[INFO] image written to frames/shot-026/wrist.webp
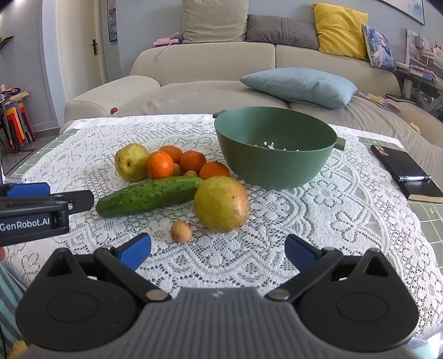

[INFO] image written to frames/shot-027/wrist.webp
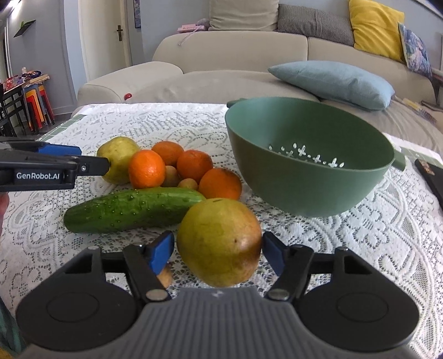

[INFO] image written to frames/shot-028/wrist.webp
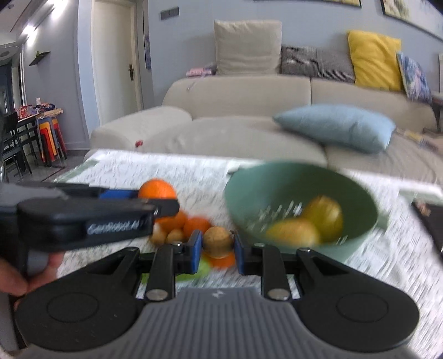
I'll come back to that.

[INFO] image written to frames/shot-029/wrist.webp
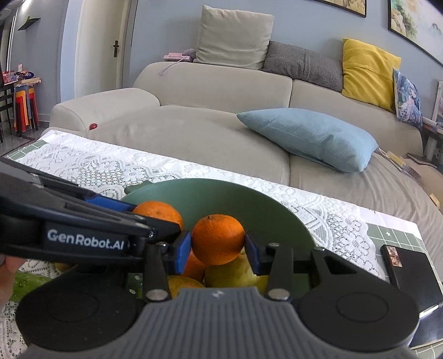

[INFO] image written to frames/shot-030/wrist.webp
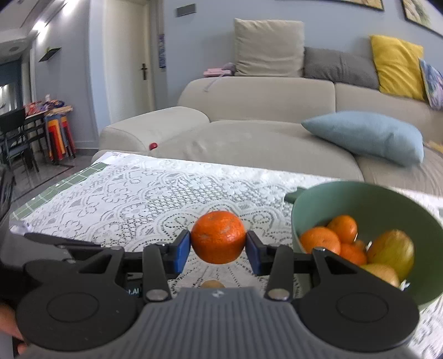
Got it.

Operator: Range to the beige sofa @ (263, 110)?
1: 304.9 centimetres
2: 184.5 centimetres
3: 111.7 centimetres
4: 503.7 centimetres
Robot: 3
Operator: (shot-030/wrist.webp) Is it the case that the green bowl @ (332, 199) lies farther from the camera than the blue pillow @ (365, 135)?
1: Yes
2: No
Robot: 2
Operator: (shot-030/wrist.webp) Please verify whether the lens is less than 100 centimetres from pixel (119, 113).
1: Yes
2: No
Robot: 2
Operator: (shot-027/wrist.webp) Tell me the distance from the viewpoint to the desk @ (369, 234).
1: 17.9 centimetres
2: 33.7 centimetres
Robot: 1
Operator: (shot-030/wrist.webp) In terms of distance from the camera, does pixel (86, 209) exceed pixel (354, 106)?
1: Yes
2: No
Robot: 2
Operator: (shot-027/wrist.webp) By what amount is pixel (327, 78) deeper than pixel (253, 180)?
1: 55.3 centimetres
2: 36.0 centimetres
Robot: 2
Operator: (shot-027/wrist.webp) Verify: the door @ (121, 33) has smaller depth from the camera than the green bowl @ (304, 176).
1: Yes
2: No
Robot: 2
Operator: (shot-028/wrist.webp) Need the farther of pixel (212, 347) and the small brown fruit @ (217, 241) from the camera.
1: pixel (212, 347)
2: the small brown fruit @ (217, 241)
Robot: 2
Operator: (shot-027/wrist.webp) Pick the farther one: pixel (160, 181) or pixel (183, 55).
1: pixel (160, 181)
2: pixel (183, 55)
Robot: 2
